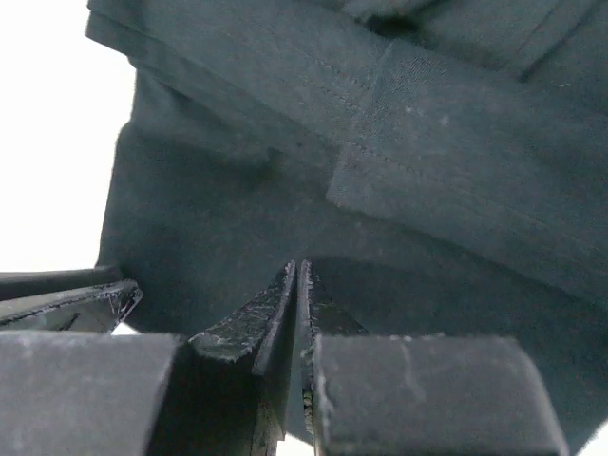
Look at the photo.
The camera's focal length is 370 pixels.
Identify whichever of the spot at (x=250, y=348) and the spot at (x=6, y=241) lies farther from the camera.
The spot at (x=6, y=241).
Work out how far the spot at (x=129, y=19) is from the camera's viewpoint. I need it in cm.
Approx. 14.2 cm.
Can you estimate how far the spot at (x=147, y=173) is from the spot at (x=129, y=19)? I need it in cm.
Approx. 7.4 cm.
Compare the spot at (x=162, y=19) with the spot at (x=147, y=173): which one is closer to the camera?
The spot at (x=162, y=19).
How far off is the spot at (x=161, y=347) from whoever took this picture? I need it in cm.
Approx. 3.9 cm.
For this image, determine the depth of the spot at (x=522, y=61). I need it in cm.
Approx. 12.3 cm.
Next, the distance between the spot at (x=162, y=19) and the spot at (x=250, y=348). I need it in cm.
Approx. 13.0 cm.
